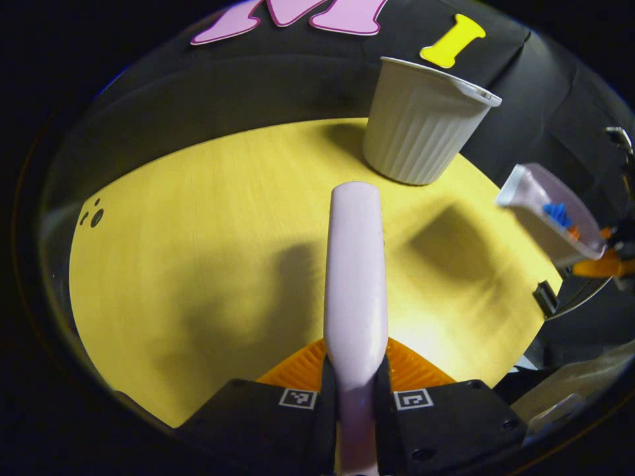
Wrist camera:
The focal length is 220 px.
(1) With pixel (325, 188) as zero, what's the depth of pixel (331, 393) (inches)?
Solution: -9.4
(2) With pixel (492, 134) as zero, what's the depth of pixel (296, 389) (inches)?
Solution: -9.0
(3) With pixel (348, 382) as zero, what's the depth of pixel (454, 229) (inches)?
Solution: 7.8
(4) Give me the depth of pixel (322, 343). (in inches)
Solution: 4.7
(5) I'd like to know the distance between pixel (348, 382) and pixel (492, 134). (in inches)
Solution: 22.3
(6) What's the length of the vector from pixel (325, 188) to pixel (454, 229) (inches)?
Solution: 8.5
